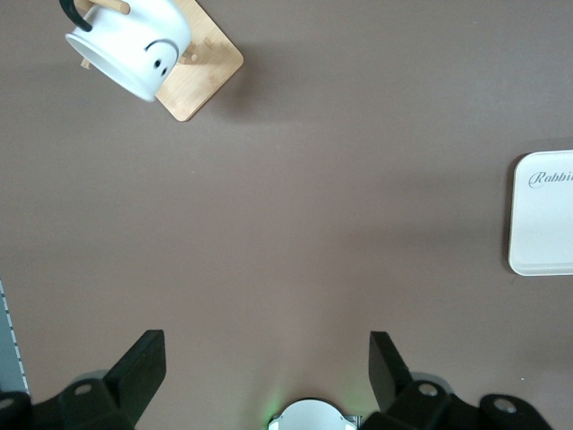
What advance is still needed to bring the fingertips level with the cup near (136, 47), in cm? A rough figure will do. The cup near (136, 47): 18 cm.
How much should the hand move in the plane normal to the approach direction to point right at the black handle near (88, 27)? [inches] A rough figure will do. Move the gripper 7 in to the left and 9 in up.
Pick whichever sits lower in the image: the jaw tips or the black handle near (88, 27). The jaw tips are lower in the image.
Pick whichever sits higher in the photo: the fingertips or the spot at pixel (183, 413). The fingertips are higher in the photo.
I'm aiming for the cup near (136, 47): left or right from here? Left, as far as I can tell.
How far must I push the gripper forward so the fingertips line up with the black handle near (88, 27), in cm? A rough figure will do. 17 cm.
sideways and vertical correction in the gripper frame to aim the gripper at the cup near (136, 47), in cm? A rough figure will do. To line the gripper up with the cup near (136, 47) in its own frame, it should move 13 cm to the left and 21 cm up.
